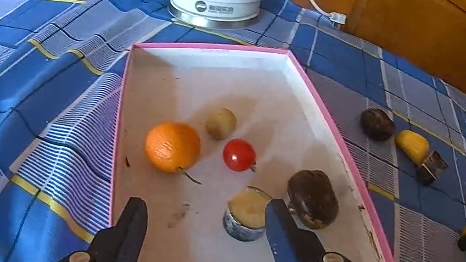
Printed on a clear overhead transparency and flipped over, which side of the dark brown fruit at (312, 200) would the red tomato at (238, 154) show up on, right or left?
Right
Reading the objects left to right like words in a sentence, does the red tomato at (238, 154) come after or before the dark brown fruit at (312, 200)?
Before
